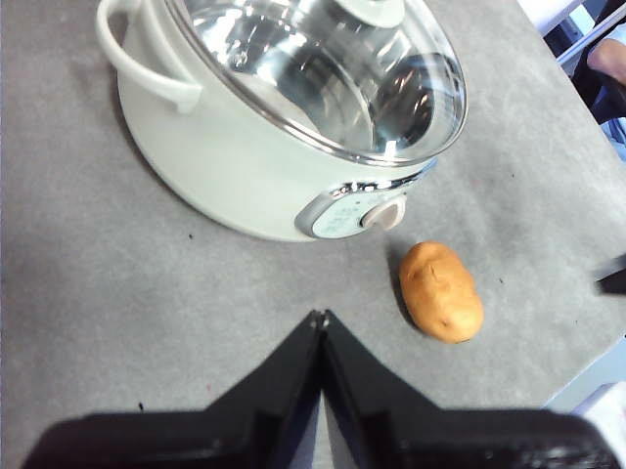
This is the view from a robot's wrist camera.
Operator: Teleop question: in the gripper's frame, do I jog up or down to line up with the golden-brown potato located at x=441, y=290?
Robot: You'd move down.
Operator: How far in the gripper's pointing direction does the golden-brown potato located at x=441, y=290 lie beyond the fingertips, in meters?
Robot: 0.237 meters ahead.
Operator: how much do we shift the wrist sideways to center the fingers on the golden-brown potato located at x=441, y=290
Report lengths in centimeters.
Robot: Best guess: 10.3 centimeters right.
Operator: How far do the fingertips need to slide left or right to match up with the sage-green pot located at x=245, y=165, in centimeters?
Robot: My estimate is 4.7 centimeters left.
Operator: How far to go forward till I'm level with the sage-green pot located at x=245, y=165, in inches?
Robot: Approximately 6.5 inches.
